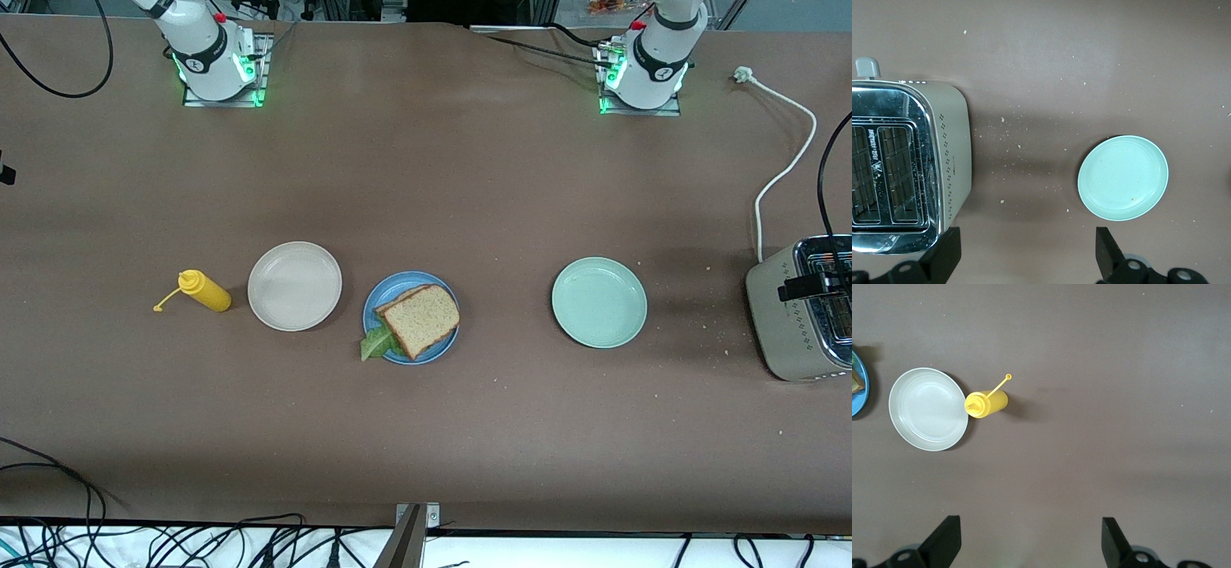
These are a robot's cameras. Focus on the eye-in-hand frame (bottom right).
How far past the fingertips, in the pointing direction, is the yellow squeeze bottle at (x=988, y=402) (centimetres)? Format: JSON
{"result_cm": 28.8}
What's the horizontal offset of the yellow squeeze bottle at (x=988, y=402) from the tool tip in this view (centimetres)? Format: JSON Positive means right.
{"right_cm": -9.6}
